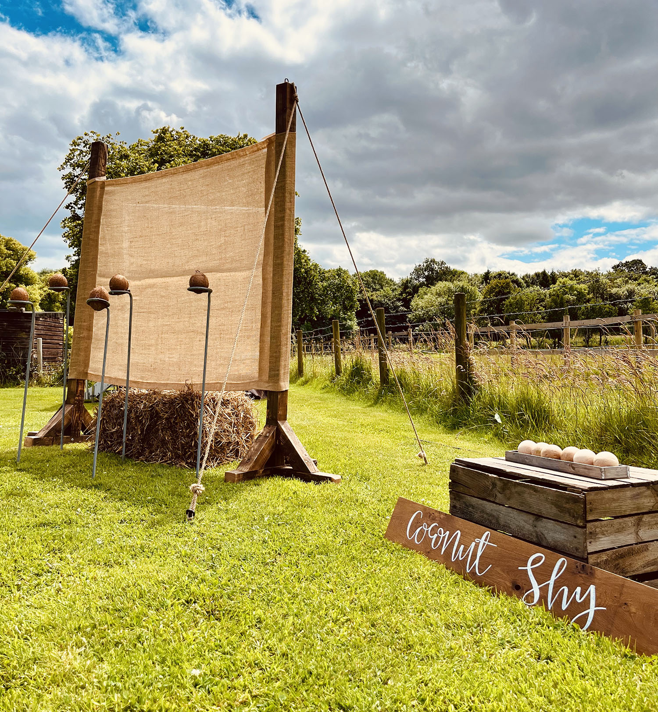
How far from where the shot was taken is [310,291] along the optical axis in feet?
79.6

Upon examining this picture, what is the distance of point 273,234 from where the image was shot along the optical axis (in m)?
4.23

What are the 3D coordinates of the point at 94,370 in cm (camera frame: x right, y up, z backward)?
(-246, -16, -526)

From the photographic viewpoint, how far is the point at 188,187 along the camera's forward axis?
476 centimetres

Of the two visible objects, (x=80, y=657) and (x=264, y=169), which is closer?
(x=80, y=657)

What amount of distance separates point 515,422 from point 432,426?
1.15 meters

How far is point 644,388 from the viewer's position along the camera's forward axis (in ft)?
14.4

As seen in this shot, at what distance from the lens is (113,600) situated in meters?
2.09

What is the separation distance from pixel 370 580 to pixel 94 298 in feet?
9.73

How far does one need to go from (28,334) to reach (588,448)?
14.5 meters

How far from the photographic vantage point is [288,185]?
4.18 meters

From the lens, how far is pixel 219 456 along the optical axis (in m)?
4.60

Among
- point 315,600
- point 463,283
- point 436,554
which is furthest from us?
point 463,283

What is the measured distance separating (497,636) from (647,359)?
3505mm

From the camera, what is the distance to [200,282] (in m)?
3.69

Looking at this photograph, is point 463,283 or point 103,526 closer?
point 103,526

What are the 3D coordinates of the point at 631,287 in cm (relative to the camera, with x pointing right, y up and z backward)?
(2014, 459, -3347)

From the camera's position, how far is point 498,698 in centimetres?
155

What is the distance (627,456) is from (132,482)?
4060 mm

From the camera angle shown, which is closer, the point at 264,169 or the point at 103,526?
the point at 103,526

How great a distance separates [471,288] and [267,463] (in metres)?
47.1

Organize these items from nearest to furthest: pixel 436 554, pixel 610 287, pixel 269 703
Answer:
1. pixel 269 703
2. pixel 436 554
3. pixel 610 287

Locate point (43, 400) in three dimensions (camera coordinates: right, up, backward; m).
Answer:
(-5.68, -0.88, -9.98)
